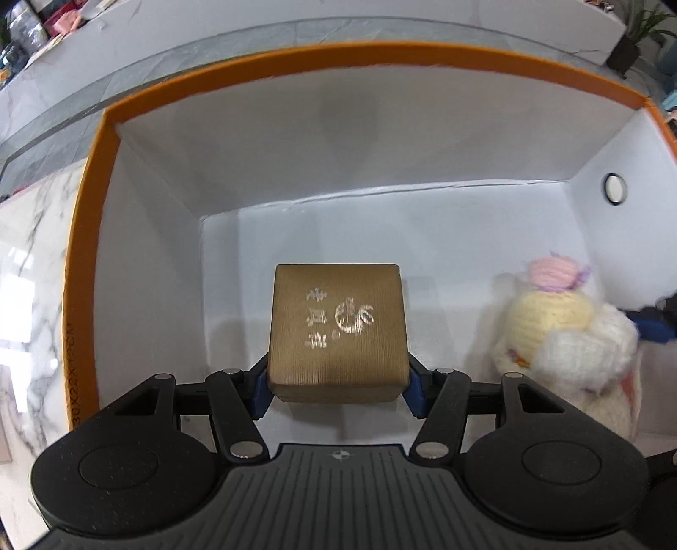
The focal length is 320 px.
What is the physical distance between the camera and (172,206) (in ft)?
0.578

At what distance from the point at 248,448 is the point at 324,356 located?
0.187ft

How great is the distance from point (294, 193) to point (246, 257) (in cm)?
5.4

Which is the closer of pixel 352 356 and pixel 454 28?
pixel 352 356

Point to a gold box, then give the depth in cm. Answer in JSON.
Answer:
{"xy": [339, 330], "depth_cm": 12.1}

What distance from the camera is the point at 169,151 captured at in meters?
0.147

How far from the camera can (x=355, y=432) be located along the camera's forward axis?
177mm

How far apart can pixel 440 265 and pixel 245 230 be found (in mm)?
134

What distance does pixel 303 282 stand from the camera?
132 mm

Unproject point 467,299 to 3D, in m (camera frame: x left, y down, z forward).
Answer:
(-0.079, 0.012, 0.200)

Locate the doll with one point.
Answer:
(563,339)

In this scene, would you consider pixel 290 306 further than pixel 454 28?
No

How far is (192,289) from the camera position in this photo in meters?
0.184

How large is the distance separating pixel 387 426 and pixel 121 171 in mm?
211

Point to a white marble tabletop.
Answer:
[30,271]

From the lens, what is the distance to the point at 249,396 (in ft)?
0.337

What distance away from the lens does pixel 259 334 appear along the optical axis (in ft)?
0.616

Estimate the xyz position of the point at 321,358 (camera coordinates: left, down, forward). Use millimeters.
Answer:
(10, 28, 115)

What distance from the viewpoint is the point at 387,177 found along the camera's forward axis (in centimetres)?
21.1

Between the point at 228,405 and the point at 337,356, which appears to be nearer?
the point at 228,405
